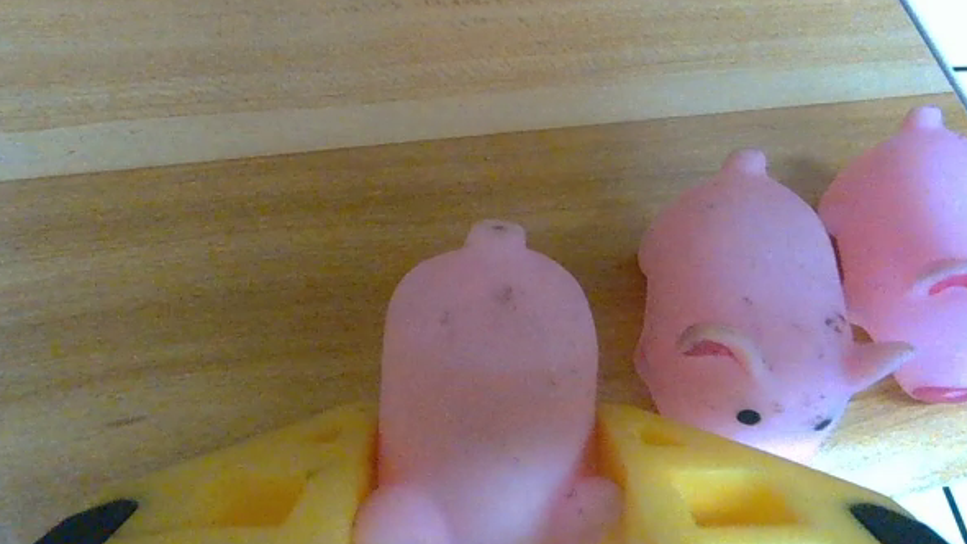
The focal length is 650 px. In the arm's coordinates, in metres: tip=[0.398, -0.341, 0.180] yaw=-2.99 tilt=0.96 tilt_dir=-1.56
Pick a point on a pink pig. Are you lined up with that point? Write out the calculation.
Pink pig: at (484, 392)
Spot straight below the gripper: (490, 434)
Error right in the picture ≈ -0.005 m
Error up in the picture ≈ 0.002 m
Picture right, in the arm's axes = (cos(yaw), sin(yaw)) = (cos(-2.99), sin(-2.99)) = (-0.989, -0.151)
Picture up, in the arm's axes = (-sin(yaw), cos(yaw)) = (0.151, -0.989)
Move = error right · picture right + error up · picture up = -0.005 · (-0.989, -0.151) + 0.002 · (0.151, -0.989) = (0.005, -0.001) m
Target = tip + move = (0.398, -0.341) + (0.005, -0.001) = (0.403, -0.342) m
Distance to move = √(0.005² + (-0.001)²) = 0.005 m
Lined up (within 0.02 m)? 0.005 < 0.02, so yes
